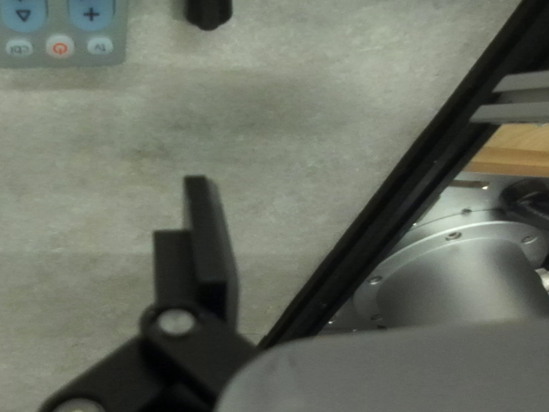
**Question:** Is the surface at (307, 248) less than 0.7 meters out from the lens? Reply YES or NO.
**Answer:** YES

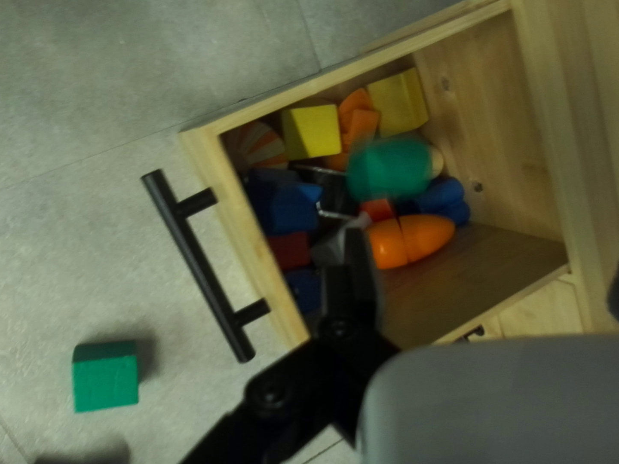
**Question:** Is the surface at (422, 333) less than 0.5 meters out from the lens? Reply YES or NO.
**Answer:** YES

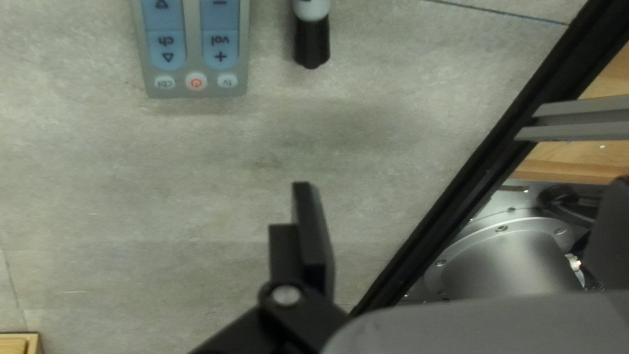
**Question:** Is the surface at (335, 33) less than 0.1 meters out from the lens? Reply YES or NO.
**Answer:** NO

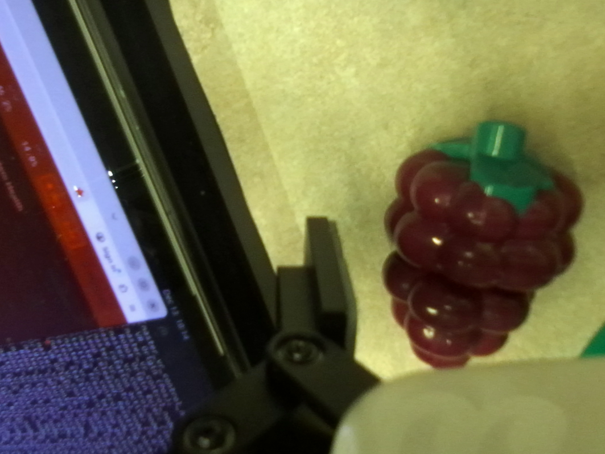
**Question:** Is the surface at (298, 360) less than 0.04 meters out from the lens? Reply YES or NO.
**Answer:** NO

